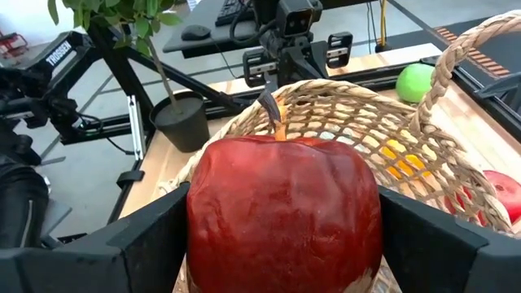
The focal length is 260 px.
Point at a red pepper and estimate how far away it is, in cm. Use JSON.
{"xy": [285, 216], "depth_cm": 7.4}
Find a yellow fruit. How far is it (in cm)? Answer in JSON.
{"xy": [411, 158], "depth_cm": 31.9}
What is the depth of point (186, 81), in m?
0.600
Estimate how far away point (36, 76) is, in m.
0.603
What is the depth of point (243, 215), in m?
0.074
